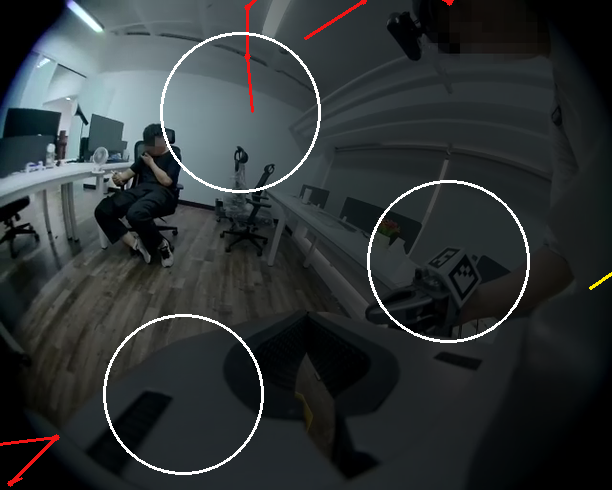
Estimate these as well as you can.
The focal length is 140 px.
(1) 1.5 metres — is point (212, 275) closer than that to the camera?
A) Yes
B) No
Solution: A
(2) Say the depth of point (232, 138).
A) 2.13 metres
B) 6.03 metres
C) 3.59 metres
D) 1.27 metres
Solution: A
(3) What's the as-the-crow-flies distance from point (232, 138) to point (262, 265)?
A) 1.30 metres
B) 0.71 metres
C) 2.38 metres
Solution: C
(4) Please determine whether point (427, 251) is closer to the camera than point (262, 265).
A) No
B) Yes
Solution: B
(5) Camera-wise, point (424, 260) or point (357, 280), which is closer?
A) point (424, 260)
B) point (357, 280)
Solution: A
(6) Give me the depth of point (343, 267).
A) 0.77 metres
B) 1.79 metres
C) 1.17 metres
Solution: B
